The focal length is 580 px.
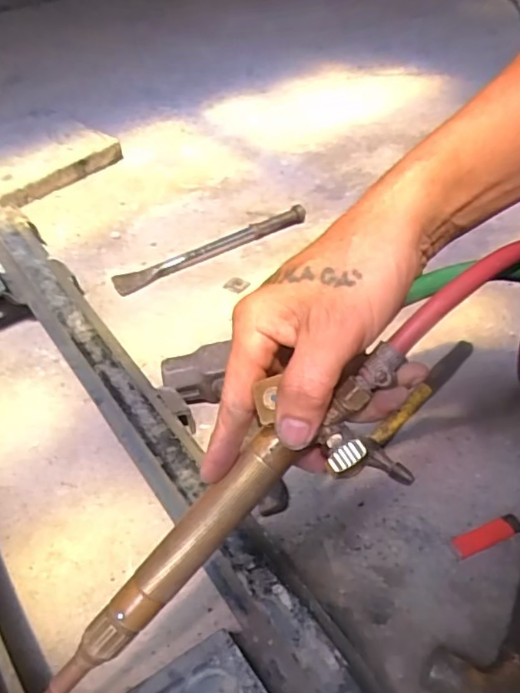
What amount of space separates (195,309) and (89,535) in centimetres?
41.0

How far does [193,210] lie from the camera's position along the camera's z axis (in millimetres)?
1152

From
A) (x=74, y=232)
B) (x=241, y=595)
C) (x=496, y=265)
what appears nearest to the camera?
(x=496, y=265)

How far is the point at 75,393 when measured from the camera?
2.600 ft

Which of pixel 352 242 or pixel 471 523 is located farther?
pixel 471 523

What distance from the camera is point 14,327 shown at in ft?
2.993

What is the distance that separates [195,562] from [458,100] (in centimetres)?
142.1

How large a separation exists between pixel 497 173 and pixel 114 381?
0.492m

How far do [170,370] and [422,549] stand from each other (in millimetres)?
373

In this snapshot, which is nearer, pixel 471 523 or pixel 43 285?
pixel 471 523

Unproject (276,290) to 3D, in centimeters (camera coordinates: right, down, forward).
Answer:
(0.8, -2.5, 28.8)

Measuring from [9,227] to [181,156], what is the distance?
44.9cm

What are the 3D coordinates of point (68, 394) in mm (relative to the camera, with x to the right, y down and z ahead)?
(-258, 68, 794)

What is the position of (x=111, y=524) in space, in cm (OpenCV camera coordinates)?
(-16.7, 20.1, 63.1)

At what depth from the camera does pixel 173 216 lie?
1.137 m

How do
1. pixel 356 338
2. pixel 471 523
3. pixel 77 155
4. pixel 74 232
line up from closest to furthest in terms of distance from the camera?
pixel 356 338 < pixel 471 523 < pixel 74 232 < pixel 77 155

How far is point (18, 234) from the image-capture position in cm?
97.1

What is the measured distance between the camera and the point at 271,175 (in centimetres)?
123.5

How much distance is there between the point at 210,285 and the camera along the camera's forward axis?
38.17 inches

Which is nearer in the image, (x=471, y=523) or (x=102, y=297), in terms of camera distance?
(x=471, y=523)

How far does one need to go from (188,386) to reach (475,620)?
42.3 cm

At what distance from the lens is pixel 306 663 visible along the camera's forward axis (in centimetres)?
42.1

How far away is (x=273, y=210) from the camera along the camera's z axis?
1.127 meters
